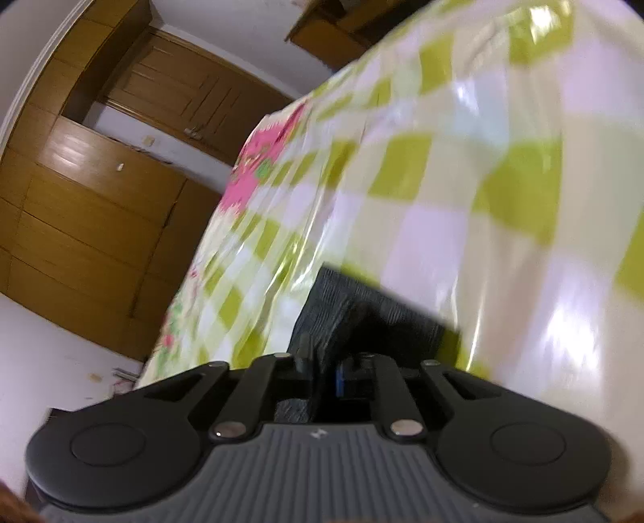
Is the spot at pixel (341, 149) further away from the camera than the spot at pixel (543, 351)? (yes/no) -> Yes
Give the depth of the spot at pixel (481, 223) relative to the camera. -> 12.5 cm
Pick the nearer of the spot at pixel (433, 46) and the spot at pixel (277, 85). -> The spot at pixel (433, 46)
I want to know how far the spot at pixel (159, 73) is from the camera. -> 200.7 cm
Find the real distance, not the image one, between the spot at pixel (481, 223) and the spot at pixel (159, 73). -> 298.1 cm
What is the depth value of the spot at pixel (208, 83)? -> 222.5 cm
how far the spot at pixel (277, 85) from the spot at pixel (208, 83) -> 66.2 cm
